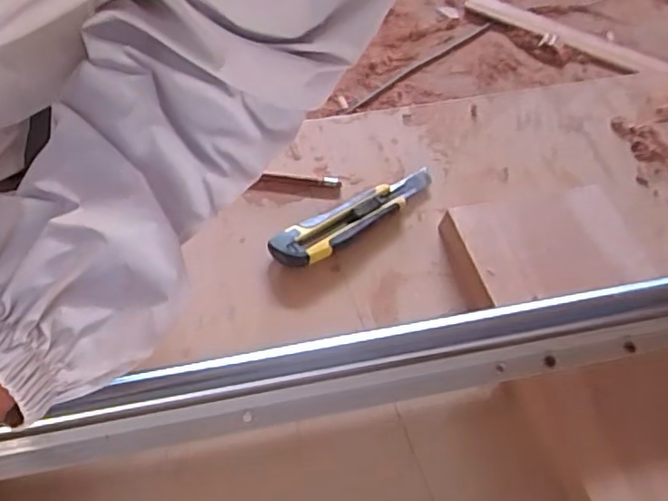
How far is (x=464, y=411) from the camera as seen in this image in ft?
1.667

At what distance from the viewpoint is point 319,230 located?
558 mm

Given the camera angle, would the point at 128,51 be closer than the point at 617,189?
Yes

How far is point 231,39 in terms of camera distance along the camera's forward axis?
0.949 feet

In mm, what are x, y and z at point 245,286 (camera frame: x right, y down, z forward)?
(-77, 31, 533)

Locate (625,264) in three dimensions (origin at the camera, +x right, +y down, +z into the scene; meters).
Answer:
(0.231, 0.013, 0.570)

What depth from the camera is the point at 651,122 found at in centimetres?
68.6

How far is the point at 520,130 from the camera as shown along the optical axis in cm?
67.8

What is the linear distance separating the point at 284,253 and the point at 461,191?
187 millimetres

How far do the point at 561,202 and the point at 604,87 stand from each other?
17.1 cm

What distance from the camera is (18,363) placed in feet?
0.723

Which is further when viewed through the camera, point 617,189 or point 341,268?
point 617,189

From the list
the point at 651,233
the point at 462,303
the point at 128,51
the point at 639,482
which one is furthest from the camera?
the point at 651,233

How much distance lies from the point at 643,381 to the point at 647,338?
0.109 ft

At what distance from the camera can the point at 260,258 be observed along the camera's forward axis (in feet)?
1.802

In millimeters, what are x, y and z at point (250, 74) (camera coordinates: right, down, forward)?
(-39, -81, 292)

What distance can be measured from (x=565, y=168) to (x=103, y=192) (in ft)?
1.666

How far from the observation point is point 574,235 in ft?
1.953

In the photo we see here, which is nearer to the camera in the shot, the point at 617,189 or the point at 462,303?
the point at 462,303

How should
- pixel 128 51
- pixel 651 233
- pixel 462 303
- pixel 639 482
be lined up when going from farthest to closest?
pixel 651 233 → pixel 462 303 → pixel 639 482 → pixel 128 51

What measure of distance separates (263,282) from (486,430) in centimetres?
20.8

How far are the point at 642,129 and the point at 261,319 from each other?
42.3cm

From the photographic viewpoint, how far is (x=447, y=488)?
1.554 ft
